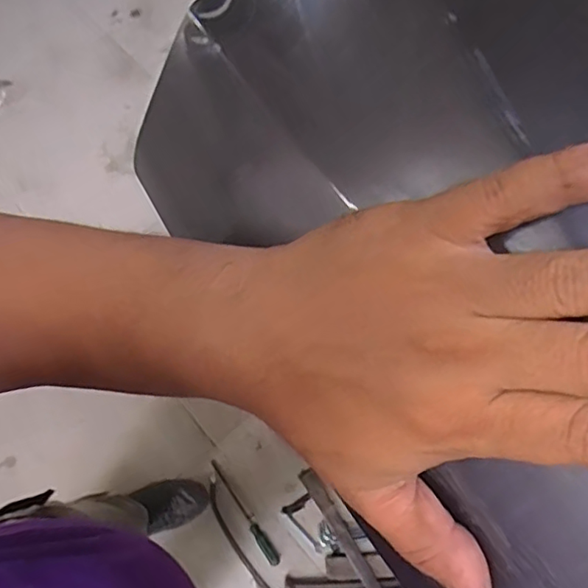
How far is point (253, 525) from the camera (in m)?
1.287
